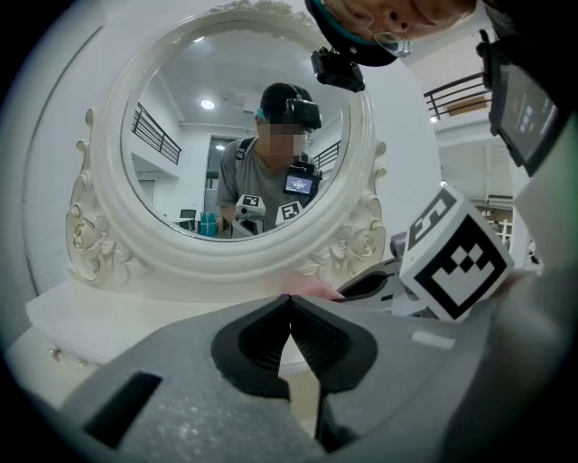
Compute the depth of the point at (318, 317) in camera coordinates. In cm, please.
7.0 centimetres from the camera.
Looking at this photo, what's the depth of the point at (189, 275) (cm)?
Roughly 14.4 centimetres.
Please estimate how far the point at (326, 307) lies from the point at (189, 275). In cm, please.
About 16.1 centimetres, straight-line.
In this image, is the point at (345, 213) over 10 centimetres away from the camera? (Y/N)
Y
